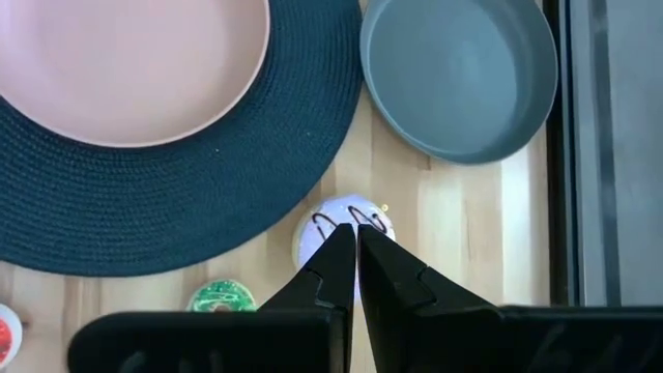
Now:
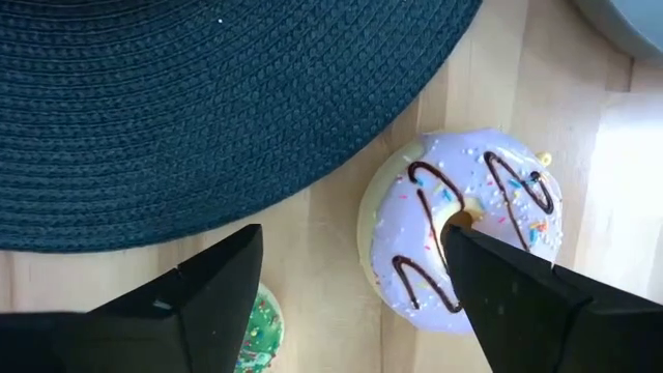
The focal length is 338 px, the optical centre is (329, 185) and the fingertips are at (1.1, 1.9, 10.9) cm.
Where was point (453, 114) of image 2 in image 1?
[339, 187]
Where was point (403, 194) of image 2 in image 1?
[311, 228]
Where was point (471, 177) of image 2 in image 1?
[343, 218]
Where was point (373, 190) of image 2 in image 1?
[298, 229]
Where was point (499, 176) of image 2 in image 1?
[357, 217]
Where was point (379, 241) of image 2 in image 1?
[301, 250]
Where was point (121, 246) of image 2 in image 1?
[163, 270]
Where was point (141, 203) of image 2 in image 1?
[175, 245]
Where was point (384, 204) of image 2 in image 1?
[302, 234]
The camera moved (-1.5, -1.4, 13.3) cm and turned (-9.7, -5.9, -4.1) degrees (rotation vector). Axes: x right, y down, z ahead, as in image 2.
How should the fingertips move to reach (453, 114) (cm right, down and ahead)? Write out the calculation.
In image 1: (339, 187)
Lens distortion: small
Without the rotation = (339, 187) rotated by (9.7, 5.9, 4.1) degrees = (376, 131)
Parallax in x = 376 - 453 = -77 px
Pixels from centre = 376 - 329 = 47 px
Depth = (focal length * move right - pixels from centre * move ahead) / parallax = (338 * (-1.5) - 47 * 13.3) / (-77) = (-507 - 625.1) / (-77) = -1132.1 / (-77) = 14.7 cm
Right of the camera = (x - centre x) * depth / focal length = (453 - 329) * 14.7 / 338 = 5.4 cm
Down from the camera = (y - centre y) * depth / focal length = (114 - 185) * 14.7 / 338 = -3.1 cm
From the fingertips = (right, down, depth) - fingertips = (5.4, -3.1, 14.7) - (1.1, 1.9, 10.9) = (4.3, -5.0, 3.8) cm
Would the fingertips close on that exact spot? no
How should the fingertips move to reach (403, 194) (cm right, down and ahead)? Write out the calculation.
In image 1: (311, 228)
Lens distortion: small
Without the rotation = (311, 228) rotated by (9.7, 5.9, 4.1) degrees = (345, 170)
Parallax in x = 345 - 403 = -58 px
Pixels from centre = 345 - 329 = 16 px
Depth = (focal length * move right - pixels from centre * move ahead) / parallax = (338 * (-1.5) - 16 * 13.3) / (-58) = (-507 - 212.8) / (-58) = -719.8 / (-58) = 12.4 cm
Right of the camera = (x - centre x) * depth / focal length = (403 - 329) * 12.4 / 338 = 2.7 cm
Down from the camera = (y - centre y) * depth / focal length = (194 - 185) * 12.4 / 338 = 0.3 cm
From the fingertips = (right, down, depth) - fingertips = (2.7, 0.3, 12.4) - (1.1, 1.9, 10.9) = (1.6, -1.6, 1.5) cm
Would the fingertips close on that exact spot? no
